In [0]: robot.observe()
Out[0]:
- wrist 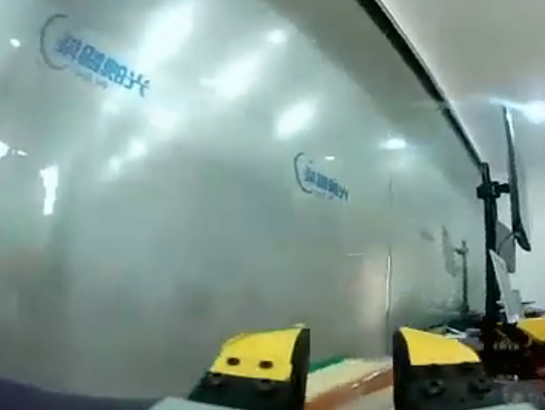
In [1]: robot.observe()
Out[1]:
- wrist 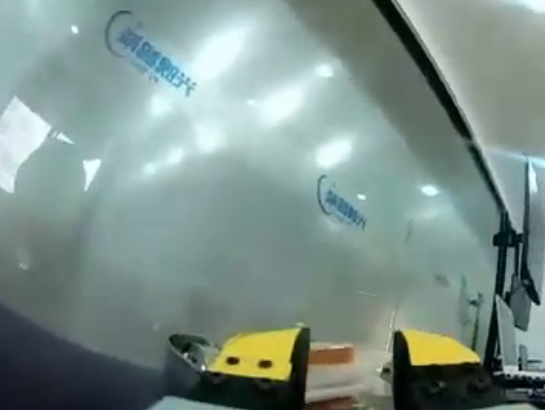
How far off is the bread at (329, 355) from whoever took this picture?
Approx. 9.8 inches.
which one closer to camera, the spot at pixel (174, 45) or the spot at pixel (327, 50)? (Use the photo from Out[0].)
The spot at pixel (174, 45).
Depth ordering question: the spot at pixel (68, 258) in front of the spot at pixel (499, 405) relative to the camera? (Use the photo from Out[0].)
Nope.
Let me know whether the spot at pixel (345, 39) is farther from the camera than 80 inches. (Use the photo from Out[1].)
Nope.
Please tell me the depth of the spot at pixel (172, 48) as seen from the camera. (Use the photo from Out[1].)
Approx. 23.9 inches.
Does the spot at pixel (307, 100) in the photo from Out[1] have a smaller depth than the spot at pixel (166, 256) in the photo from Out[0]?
Nope.
